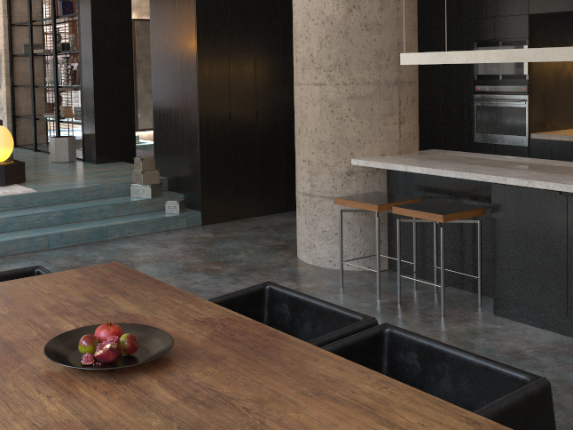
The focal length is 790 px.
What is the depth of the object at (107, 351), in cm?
259.8
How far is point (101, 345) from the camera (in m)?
2.618
